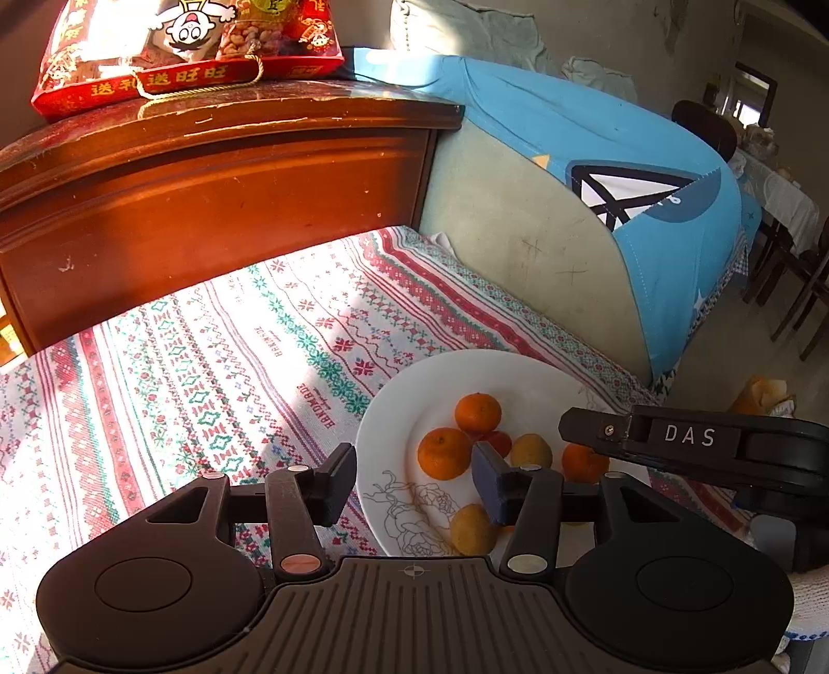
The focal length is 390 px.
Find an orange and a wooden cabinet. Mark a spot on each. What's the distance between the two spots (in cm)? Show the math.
Orange: pixel (445, 452), depth ≈ 21.2 cm
Wooden cabinet: pixel (217, 196), depth ≈ 26.4 cm
Gap across the image ≈ 25.4 cm
Depth gap = 26.4 − 21.2 = 5.2 cm
Straight-line distance = √(gap across the image² + depth gap²) = √(25.4² + 5.2²) = 25.9 cm
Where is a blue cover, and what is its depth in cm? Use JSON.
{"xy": [596, 140], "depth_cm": 26.4}
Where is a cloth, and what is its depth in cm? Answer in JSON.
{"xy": [182, 373], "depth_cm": 23.7}
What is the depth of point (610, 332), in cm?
32.5
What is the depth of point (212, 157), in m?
0.238
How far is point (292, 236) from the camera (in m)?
0.341
